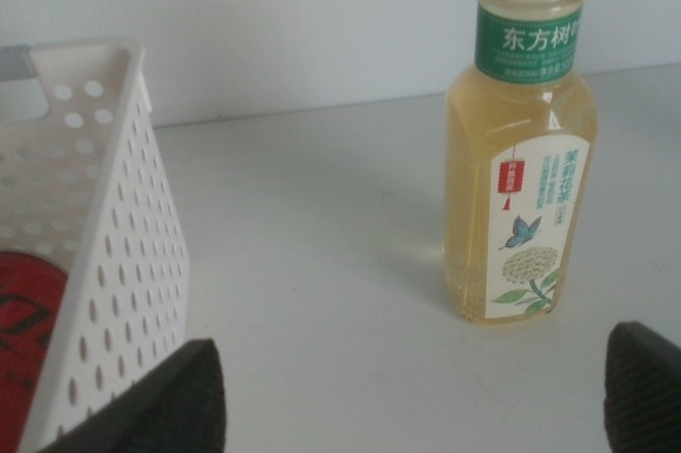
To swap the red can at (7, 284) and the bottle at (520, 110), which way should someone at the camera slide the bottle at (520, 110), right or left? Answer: left
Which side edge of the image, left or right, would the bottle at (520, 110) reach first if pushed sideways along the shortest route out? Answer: right
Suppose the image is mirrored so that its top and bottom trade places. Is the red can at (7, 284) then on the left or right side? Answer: left
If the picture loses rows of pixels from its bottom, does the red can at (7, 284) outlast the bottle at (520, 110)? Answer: no
